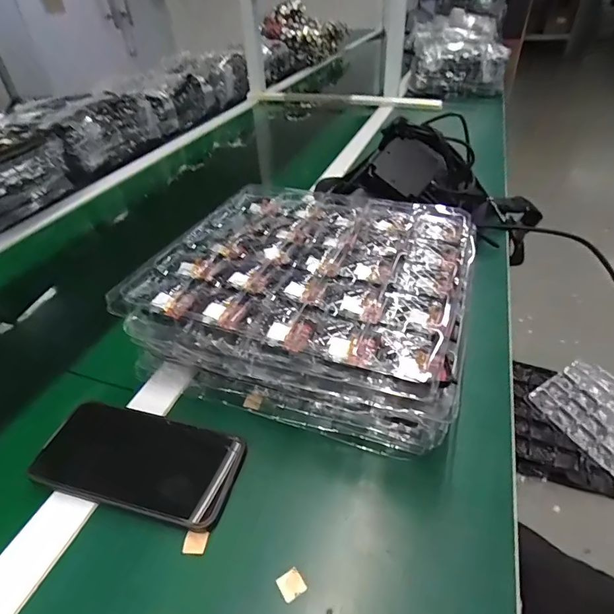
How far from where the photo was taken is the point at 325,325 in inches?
12.93

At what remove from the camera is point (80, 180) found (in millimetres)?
843

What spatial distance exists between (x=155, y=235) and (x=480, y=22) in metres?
1.332

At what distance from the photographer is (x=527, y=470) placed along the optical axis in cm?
104.1

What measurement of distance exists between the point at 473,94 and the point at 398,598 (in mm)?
1324

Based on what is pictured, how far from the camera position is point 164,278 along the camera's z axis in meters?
0.388

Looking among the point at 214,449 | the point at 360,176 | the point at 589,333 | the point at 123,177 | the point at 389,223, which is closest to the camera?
the point at 214,449

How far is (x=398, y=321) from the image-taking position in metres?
0.332

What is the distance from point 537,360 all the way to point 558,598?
1.215 meters

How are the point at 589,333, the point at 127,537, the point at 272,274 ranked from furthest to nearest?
the point at 589,333, the point at 272,274, the point at 127,537

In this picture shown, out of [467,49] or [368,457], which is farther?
[467,49]

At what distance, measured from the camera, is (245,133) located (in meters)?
1.420

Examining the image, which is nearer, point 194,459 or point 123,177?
point 194,459

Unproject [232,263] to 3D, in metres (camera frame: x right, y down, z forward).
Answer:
(-0.075, -0.044, 0.410)

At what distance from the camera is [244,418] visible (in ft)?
1.183

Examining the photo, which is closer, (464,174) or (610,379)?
(464,174)

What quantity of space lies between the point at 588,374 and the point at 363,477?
3.892 feet

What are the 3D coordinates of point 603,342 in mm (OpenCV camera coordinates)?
(1055, 126, 1451)

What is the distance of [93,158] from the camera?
0.860 metres

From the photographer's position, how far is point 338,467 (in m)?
0.334

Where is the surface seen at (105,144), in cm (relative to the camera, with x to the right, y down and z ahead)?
(-43.4, -35.0, 88.1)

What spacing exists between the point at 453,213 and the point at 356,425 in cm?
26.1

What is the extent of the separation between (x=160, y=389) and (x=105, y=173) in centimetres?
71.0
